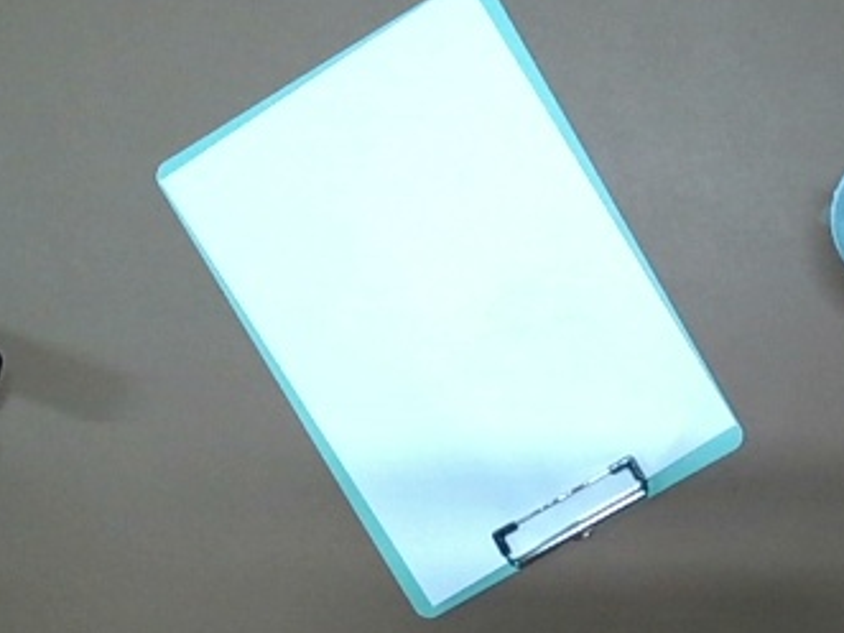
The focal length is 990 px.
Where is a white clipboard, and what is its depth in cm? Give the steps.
Pixel: (406, 223)
Endpoints: (315, 68), (581, 534)
Span in the image = √((581 − 315)² + (534 − 68)²) = 537 px
Physical span ≈ 30.8 cm
Depth = focal length × physical span ÷ span in the image = 990 × 30.8 ÷ 537 = 56.8 cm
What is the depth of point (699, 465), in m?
0.576
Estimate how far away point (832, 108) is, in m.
0.554
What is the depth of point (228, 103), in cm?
56.7
